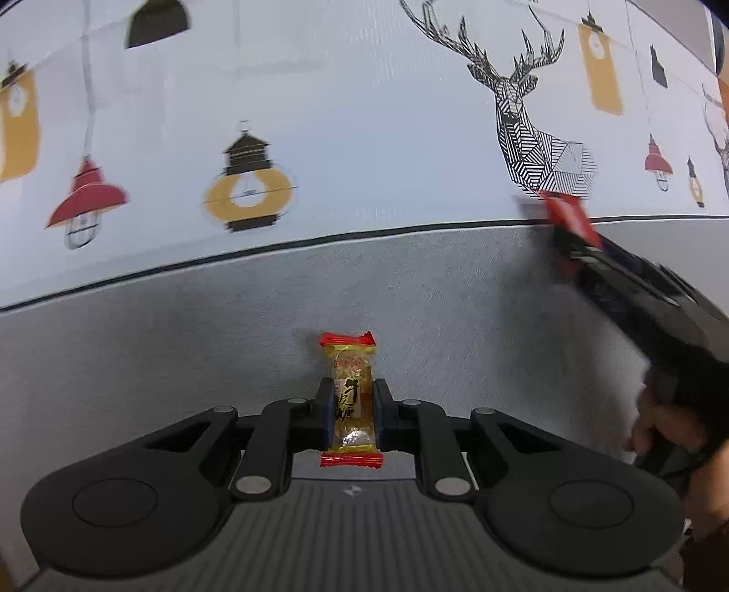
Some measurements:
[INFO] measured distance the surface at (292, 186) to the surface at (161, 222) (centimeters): 9.0
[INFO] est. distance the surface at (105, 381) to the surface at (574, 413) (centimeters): 29.6
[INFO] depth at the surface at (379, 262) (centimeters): 20.3
